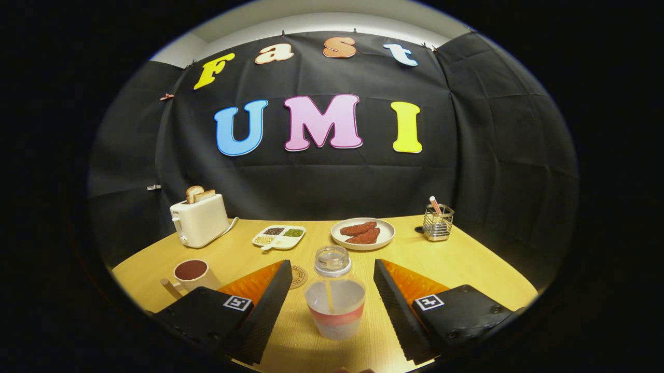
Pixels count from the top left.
The nearer to the camera, of pixel <190, 189> and pixel <302, 168>, is pixel <190, 189>.
The nearer to the camera, of pixel <235, 169> and pixel <404, 233>, is pixel <404, 233>.
The nearer to the camera, of pixel <451, 276> and pixel <419, 166>, is pixel <451, 276>.
The distance between the lens and pixel <362, 98> is 26.6 inches.
The actual distance between pixel <419, 166> and pixel <190, 189> is close to 39.0 inches.
Pixel <362, 98> and pixel <404, 233> sit about 27.0 inches from each other.
A string stretched from pixel <451, 276> to pixel <302, 168> would measure 27.4 inches.
